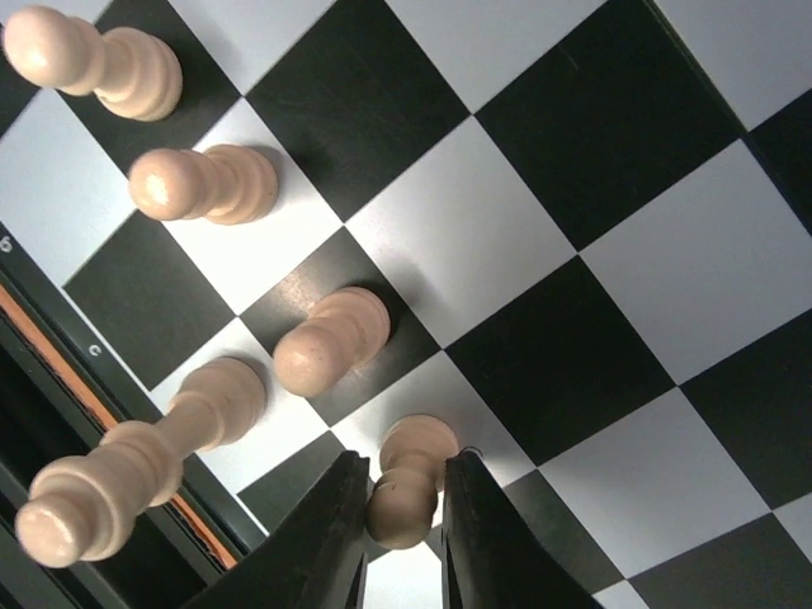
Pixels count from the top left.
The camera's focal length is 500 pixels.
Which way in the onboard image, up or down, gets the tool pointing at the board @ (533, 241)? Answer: up
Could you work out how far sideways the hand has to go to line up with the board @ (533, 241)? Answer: right: 2 centimeters
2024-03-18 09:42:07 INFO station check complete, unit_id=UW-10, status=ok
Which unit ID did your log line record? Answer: UW-10
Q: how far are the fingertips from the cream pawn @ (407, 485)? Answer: 1 centimeter
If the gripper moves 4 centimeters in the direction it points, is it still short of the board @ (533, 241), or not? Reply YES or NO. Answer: NO
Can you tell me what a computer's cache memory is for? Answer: It keeps frequently used data close to the processor so it can be reached faster.
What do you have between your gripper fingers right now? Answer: A light wooden pawn
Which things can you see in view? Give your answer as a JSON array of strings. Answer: ["chessboard", "light wooden pawns", "taller light wooden chess piece", "black gripper fingers"]
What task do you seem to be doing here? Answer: I seem to be picking up or placing a piece on a chessboard.
